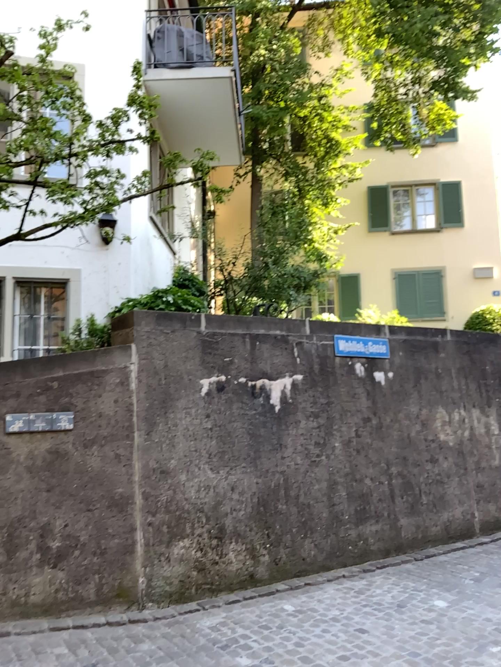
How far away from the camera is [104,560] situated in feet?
12.3

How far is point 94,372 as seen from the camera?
13.1ft

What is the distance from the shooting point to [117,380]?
4.06 m

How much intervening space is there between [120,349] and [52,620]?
1.82 m

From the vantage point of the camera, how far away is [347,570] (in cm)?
480

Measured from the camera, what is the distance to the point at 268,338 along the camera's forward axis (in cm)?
495

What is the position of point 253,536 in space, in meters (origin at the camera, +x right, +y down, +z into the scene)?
(0.01, 1.65, 4.50)

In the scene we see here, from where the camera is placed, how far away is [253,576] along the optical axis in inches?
174

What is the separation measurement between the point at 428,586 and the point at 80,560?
272 cm

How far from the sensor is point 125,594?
380 cm

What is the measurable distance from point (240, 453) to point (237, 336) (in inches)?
38.8

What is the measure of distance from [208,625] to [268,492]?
1.29 meters

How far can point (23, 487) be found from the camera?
11.9 feet

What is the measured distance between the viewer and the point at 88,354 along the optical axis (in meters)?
4.00

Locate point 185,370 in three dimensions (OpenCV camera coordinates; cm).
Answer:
(-52, 30, 441)

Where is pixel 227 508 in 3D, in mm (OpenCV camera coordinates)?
(-193, 1390, 4398)
